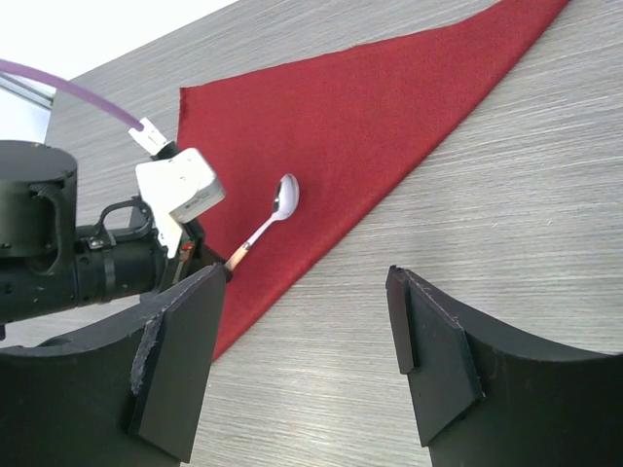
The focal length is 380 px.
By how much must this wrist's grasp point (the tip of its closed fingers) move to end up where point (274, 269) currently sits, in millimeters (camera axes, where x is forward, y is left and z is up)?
(259, 39, -21)

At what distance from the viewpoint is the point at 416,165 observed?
36.1 centimetres

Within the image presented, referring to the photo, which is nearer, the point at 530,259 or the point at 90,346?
the point at 90,346

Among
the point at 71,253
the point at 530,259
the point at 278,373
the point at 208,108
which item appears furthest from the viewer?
the point at 208,108

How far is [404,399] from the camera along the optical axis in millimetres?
320

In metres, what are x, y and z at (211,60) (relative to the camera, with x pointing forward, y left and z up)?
(0.550, 0.147, 0.250)

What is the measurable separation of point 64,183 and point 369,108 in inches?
11.33

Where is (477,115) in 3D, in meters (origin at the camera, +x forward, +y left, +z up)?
(0.345, -0.150, 0.107)

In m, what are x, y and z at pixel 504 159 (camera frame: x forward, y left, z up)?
(0.324, -0.164, 0.063)

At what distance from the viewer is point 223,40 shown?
54.7cm

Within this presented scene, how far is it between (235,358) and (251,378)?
0.03 m

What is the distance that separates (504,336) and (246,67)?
1.672ft

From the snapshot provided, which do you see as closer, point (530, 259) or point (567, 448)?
point (567, 448)

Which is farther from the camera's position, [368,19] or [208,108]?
[208,108]

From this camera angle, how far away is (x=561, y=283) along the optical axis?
285mm

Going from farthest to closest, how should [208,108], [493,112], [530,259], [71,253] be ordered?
1. [208,108]
2. [493,112]
3. [530,259]
4. [71,253]

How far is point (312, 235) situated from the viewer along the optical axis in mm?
395

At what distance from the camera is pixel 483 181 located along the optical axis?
329 millimetres

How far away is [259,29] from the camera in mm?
514

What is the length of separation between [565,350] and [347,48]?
431 mm

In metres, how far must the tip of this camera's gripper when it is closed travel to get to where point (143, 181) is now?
0.18

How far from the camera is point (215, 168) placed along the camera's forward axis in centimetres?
49.1

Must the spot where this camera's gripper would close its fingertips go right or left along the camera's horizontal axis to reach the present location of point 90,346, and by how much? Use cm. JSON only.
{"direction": "left", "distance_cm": 3.8}

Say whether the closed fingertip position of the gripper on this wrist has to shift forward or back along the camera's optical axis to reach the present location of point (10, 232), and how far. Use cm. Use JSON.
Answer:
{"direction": "forward", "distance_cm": 7.3}

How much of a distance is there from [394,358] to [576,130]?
0.24 metres

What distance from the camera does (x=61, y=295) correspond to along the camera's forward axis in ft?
0.86

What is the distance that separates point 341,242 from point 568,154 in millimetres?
207
